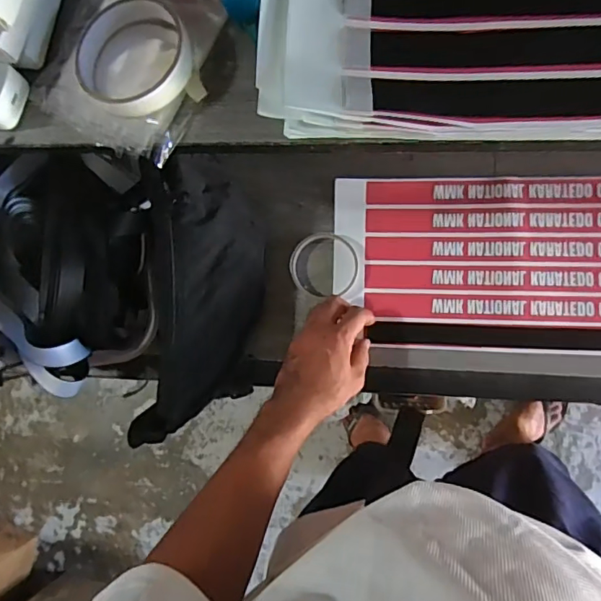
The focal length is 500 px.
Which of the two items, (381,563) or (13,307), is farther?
(13,307)

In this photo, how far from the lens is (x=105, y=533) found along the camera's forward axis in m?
1.506

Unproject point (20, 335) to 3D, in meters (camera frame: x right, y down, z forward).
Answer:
(-0.320, 0.039, 0.563)

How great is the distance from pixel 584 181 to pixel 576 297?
0.139 meters

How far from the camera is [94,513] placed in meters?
1.494

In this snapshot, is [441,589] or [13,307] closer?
[441,589]

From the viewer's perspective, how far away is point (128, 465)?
4.763 feet

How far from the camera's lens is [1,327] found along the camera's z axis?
0.561 m

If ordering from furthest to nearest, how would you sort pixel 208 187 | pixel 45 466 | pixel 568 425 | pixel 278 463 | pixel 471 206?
pixel 45 466 > pixel 568 425 > pixel 471 206 > pixel 208 187 > pixel 278 463

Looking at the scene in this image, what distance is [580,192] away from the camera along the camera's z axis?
0.594 meters

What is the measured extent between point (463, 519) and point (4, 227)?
0.514 meters

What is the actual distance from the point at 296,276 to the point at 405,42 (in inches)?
13.60

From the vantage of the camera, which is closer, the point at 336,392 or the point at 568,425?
the point at 336,392

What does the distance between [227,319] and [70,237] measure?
0.195m

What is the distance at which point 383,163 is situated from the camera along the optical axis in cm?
62.8

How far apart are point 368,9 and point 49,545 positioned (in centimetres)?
172.8

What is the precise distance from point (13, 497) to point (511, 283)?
5.205 ft

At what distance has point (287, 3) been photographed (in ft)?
1.033

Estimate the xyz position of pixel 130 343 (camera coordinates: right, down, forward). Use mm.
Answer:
(-211, 52, 618)

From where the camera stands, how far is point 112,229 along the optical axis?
21.95 inches

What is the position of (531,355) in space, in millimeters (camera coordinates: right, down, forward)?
(283, 66, 621)

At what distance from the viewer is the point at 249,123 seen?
0.348 m

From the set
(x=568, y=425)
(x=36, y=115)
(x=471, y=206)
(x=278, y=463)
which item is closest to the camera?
(x=36, y=115)
